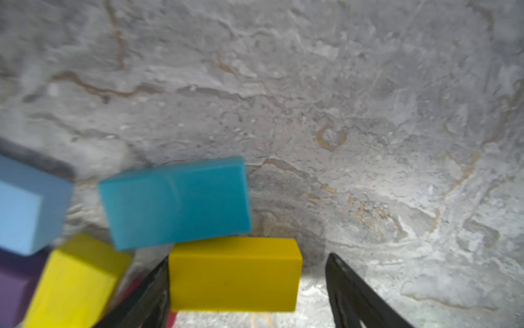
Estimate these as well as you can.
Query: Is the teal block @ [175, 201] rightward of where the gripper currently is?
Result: Nope
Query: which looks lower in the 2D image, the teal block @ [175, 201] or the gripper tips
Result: The gripper tips
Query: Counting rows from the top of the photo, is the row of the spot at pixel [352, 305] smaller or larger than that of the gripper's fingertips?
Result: Larger
